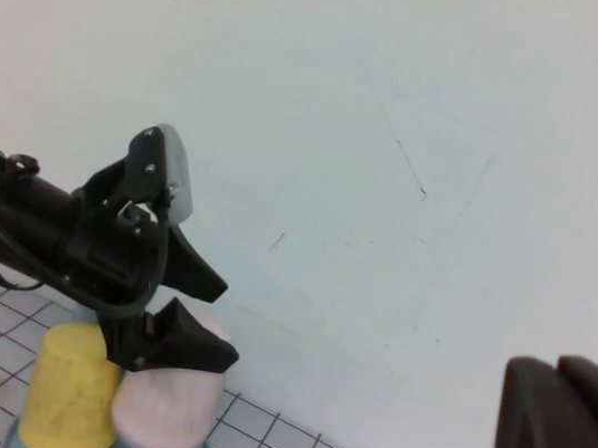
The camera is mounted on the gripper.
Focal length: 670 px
The range from the camera to the point at (573, 118) is 0.463 m.
The point at (519, 295) lies at roughly 0.525 m from the camera.
Of the point at (256, 398) and the point at (136, 425), the one nearer the lens is the point at (136, 425).
The z-distance from the camera to the point at (386, 180) is 0.531 m.
The range from the camera to the point at (423, 221) is 0.529 m.
A straight line from the point at (519, 295) to the point at (256, 398) would be 0.267 m long.
The distance separating the point at (386, 180) and the point at (483, 202) is roughly 0.074 m.
The camera sees the point at (483, 202) at a depth of 0.507 m.
